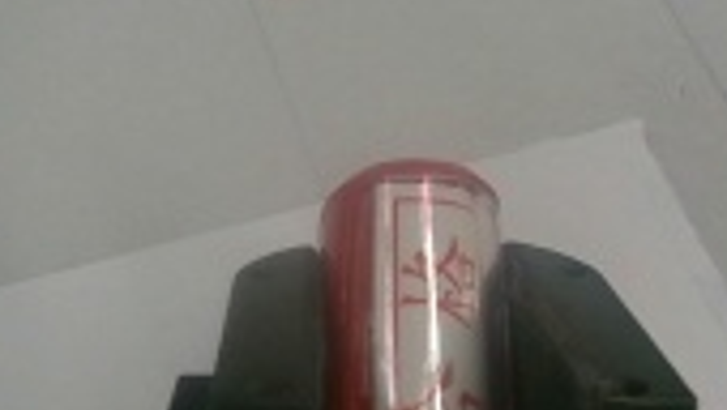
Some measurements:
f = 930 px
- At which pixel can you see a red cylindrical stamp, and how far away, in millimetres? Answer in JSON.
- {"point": [412, 382], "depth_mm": 89}
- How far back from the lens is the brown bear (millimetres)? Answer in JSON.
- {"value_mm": null}
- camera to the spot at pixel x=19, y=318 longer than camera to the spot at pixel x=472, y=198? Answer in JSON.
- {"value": true}
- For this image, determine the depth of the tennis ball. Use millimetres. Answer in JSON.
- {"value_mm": null}
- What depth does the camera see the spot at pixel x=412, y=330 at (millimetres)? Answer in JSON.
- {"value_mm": 91}
